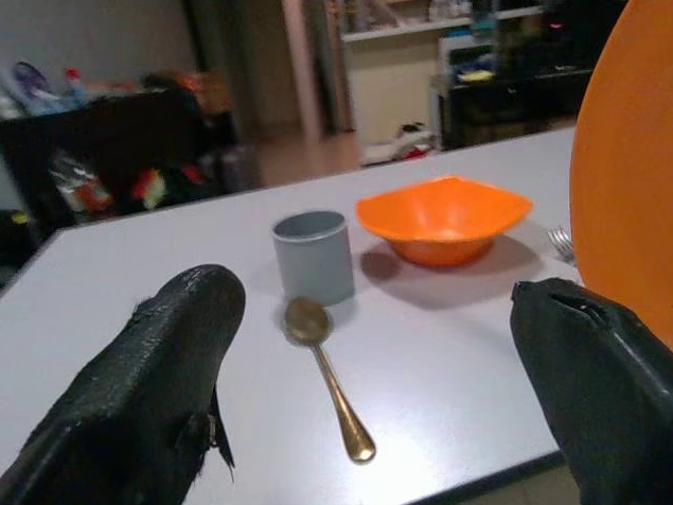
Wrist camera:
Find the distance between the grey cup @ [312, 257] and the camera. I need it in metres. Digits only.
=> 0.418
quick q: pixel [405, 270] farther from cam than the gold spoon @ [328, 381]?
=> Yes.
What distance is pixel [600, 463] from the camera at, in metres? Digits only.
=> 0.069
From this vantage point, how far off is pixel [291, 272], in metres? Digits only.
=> 0.429
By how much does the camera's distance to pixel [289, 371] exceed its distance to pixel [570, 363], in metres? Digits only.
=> 0.285
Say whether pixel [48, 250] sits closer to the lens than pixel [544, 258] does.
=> No.
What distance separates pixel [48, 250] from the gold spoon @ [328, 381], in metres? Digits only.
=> 0.619
